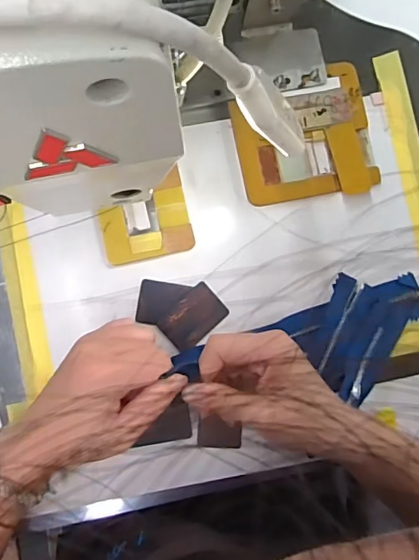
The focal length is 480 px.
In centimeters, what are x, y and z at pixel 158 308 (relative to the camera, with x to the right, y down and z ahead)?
(-4.1, 2.3, 38.3)

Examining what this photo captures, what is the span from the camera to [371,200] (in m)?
0.409

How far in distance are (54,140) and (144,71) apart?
4.7 centimetres

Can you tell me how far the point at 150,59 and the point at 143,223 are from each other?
0.246 meters

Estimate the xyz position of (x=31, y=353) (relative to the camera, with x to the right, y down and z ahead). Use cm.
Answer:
(-14.1, 5.8, 37.6)

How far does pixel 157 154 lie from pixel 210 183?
0.659ft

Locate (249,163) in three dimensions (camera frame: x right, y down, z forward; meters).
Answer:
(0.033, -0.097, 0.395)

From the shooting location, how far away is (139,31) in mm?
132

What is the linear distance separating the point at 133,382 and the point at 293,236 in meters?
0.182

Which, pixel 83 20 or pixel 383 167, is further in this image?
pixel 383 167

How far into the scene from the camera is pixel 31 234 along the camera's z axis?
381 mm

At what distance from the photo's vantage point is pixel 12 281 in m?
0.380

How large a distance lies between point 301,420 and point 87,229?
218mm

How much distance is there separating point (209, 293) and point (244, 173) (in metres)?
0.104

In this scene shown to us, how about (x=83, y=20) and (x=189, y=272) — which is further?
(x=189, y=272)

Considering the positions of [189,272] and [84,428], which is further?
[189,272]

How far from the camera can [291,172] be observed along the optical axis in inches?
15.81

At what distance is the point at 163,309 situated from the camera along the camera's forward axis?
384 millimetres

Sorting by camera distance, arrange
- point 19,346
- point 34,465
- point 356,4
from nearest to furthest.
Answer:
point 34,465, point 19,346, point 356,4

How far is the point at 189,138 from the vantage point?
396 millimetres

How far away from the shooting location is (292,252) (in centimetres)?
40.0

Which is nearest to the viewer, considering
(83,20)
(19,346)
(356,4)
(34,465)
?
(83,20)

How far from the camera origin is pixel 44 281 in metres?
0.380
